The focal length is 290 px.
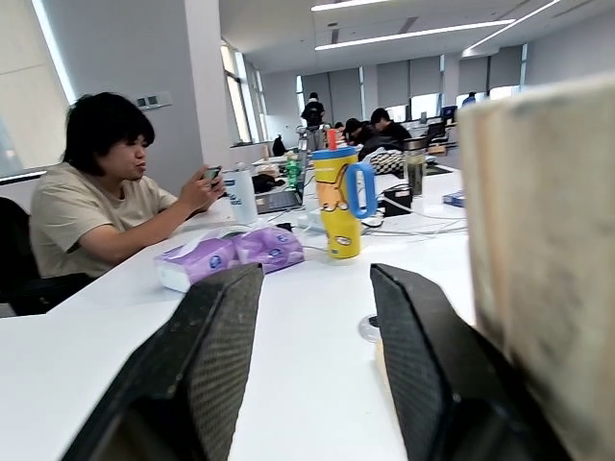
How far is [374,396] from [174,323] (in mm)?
258

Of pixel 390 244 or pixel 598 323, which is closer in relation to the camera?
pixel 598 323

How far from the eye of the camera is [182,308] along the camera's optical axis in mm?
66

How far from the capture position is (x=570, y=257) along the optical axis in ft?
0.136

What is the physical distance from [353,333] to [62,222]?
0.887 m

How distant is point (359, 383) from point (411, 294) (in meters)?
0.251

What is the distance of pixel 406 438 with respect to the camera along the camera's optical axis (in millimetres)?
68

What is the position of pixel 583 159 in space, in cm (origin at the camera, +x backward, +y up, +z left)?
(-3.7, 1.2, -3.5)

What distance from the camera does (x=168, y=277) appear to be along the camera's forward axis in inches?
20.63

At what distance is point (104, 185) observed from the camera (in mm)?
972

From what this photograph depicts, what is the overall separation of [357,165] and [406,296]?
17.86 inches

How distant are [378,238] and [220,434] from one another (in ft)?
2.033

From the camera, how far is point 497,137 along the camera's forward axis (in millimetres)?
50

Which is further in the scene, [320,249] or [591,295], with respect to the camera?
[320,249]

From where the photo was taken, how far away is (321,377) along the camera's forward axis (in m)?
0.301

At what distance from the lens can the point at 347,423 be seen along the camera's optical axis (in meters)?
0.251

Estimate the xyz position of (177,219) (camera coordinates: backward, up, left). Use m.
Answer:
(-0.897, 0.098, 0.419)

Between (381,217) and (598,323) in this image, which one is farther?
(381,217)

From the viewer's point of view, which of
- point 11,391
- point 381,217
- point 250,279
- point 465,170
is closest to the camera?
point 465,170

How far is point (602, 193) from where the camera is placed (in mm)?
37

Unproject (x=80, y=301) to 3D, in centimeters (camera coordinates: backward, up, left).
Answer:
(-55.0, -9.4, 44.0)

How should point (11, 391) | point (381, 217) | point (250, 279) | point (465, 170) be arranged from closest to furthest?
point (465, 170), point (250, 279), point (11, 391), point (381, 217)

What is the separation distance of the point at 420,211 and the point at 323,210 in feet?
1.228
